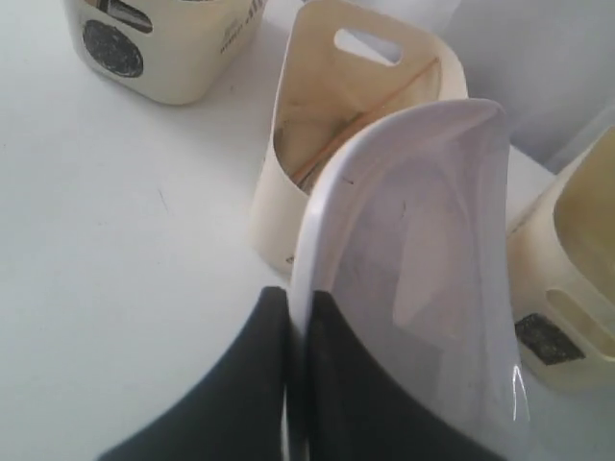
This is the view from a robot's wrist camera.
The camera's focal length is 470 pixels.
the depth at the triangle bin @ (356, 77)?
54.1 cm
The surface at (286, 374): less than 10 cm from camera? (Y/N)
Y
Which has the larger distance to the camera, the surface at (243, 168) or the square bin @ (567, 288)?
The surface at (243, 168)
